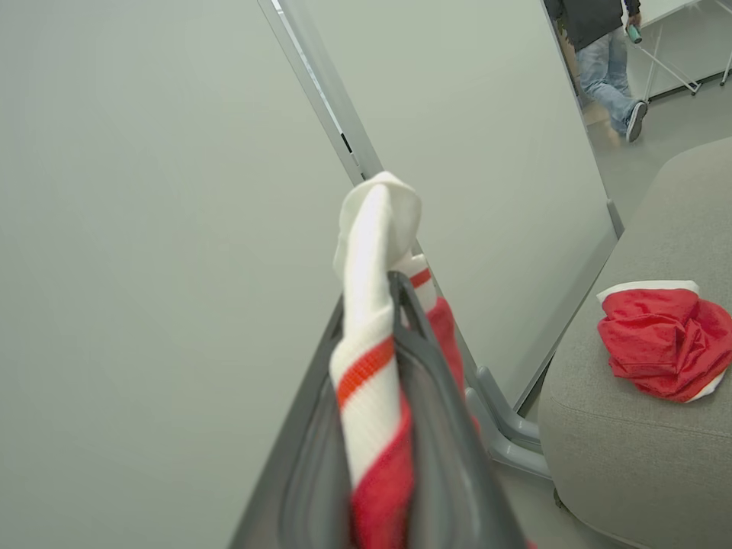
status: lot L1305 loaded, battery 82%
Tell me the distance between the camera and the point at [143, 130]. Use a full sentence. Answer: The point at [143, 130] sits 476 mm from the camera.
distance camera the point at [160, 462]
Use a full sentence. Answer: The z-distance from the camera to the point at [160, 462] is 471 mm.
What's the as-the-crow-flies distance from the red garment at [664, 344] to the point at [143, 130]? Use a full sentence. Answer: distance from the red garment at [664, 344] to the point at [143, 130] is roughly 705 mm
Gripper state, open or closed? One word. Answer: Closed
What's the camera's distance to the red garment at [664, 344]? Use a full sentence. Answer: From where the picture was taken, the red garment at [664, 344] is about 435 mm away.
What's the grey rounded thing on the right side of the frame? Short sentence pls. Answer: It looks like a grey upholstered seat.
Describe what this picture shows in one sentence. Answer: A dark gripper holds a red and white piece of fabric in front of pale panels, with another red and white bundle on a grey padded surface and a person in jeans in the background.
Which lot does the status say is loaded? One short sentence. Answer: The loaded lot is L1305.
